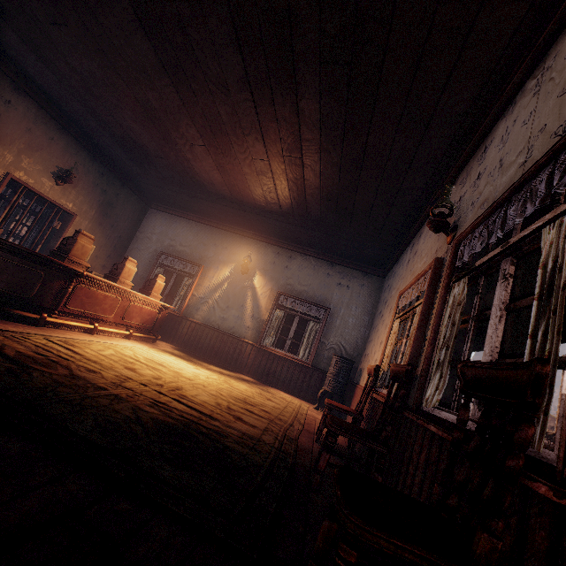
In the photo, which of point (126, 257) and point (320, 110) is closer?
point (320, 110)

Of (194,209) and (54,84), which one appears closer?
(54,84)

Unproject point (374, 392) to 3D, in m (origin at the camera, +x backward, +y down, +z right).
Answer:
(-3.93, 1.52, 1.27)

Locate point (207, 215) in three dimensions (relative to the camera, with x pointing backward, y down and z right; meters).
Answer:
(-8.77, -2.10, -2.34)

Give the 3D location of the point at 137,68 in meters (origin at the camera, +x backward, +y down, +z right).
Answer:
(-4.14, -3.14, -2.13)

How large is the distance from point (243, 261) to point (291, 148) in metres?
4.31

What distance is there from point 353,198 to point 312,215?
131 centimetres

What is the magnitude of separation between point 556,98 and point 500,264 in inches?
44.3

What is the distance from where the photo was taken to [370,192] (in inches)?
191

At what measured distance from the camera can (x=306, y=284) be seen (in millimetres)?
8070

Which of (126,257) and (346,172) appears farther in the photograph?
(126,257)

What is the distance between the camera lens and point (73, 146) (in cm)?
666

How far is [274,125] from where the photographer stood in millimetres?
4211

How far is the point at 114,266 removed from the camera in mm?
5727

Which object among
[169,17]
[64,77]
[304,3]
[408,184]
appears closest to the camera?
[304,3]

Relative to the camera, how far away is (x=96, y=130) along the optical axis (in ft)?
20.7

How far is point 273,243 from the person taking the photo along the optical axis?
845 cm

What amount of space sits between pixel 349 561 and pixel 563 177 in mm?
1888

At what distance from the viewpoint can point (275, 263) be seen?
8.38m

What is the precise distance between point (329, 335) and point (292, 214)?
10.9 feet

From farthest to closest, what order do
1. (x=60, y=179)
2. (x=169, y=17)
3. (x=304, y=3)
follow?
(x=60, y=179) → (x=169, y=17) → (x=304, y=3)

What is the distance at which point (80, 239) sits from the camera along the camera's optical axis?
4645 millimetres

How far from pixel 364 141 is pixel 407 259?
7.85ft
